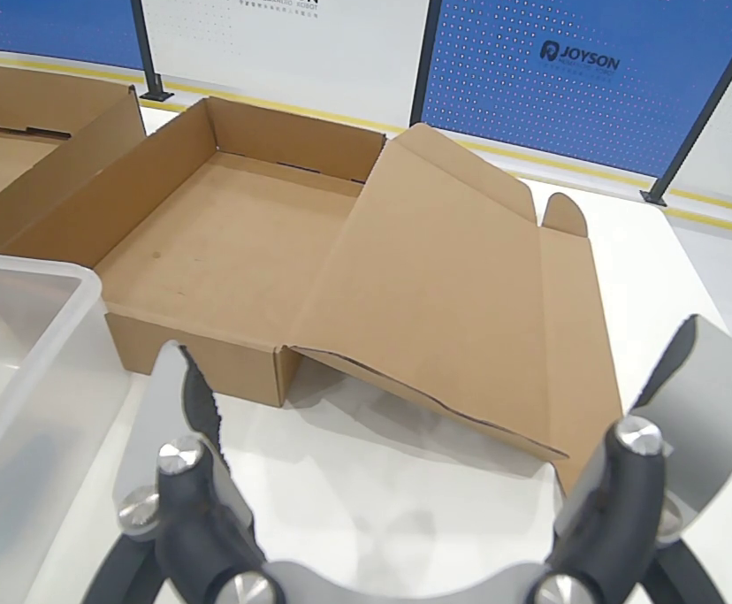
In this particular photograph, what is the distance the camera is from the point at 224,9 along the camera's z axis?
2241 mm

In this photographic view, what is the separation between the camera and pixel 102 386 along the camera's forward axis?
0.904 ft

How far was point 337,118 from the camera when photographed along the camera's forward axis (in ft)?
8.256

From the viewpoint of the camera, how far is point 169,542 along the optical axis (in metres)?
0.066

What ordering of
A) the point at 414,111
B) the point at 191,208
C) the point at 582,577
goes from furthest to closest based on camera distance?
the point at 414,111
the point at 191,208
the point at 582,577

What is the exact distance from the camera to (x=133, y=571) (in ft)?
0.239

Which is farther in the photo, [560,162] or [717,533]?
[560,162]

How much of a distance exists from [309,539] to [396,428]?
0.306ft

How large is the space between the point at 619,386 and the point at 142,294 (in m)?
0.416

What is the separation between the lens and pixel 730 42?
1781 mm

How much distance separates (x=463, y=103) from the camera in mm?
2295

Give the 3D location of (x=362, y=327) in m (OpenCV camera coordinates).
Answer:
(-0.002, 0.018, 0.290)

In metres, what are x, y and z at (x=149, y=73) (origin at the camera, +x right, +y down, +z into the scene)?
(-1.224, -1.295, 2.532)

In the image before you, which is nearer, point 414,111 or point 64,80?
point 64,80

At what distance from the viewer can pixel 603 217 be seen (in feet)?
1.765

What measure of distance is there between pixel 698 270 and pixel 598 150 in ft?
2.892

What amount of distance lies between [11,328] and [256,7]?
2447mm

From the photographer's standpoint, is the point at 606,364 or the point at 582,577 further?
the point at 606,364

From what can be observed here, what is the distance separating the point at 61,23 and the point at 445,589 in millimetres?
3310

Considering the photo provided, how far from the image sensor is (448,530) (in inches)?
10.07

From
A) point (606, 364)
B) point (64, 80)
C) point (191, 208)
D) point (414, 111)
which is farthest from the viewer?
point (414, 111)

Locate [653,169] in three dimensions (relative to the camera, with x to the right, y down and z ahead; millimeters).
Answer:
(1656, -771, 2276)

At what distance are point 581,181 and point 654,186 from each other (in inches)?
18.55
